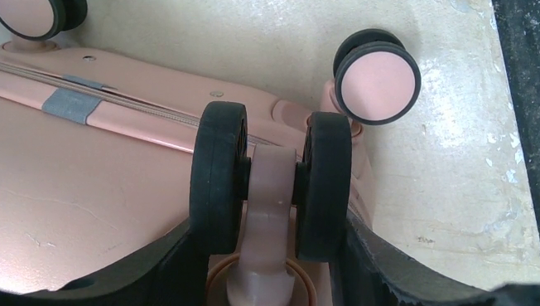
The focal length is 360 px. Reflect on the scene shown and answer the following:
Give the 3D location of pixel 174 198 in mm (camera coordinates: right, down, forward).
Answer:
(-46, 22, 177)

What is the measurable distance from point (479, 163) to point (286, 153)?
0.218m

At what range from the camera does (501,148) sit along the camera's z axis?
25.9 cm

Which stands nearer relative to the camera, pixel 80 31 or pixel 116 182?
pixel 116 182

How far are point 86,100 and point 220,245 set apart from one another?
0.159 metres

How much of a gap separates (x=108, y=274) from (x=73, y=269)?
0.092m

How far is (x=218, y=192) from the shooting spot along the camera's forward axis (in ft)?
0.361

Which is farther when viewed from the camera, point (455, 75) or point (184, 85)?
point (184, 85)

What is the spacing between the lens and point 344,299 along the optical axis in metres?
0.099

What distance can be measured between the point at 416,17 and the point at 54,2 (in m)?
0.287

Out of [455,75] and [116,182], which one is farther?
[455,75]

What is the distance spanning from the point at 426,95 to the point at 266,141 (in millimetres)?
136

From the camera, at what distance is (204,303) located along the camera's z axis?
0.124m

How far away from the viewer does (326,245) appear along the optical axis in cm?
11.3

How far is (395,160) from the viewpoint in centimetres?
29.7

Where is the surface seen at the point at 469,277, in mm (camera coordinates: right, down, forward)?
(190, 119, 327)

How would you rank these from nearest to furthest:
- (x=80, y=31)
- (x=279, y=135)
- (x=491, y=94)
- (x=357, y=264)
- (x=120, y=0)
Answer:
(x=357, y=264) → (x=279, y=135) → (x=491, y=94) → (x=120, y=0) → (x=80, y=31)

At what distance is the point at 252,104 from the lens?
0.265m

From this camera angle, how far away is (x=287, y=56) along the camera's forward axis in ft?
0.942

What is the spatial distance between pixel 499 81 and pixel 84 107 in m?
0.273

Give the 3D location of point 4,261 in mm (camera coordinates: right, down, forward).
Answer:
(-115, 47, 162)

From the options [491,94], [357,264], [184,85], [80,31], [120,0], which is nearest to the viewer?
[357,264]

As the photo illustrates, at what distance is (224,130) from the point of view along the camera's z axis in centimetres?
11.3
